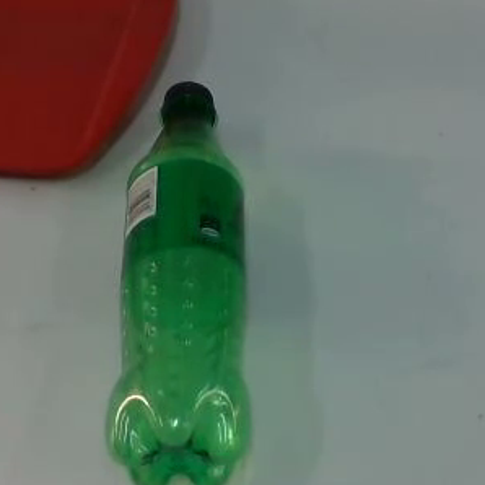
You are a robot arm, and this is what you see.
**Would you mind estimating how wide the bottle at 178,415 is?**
5.7cm

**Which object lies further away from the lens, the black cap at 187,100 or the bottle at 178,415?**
the black cap

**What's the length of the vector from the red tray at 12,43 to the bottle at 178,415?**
34.4cm

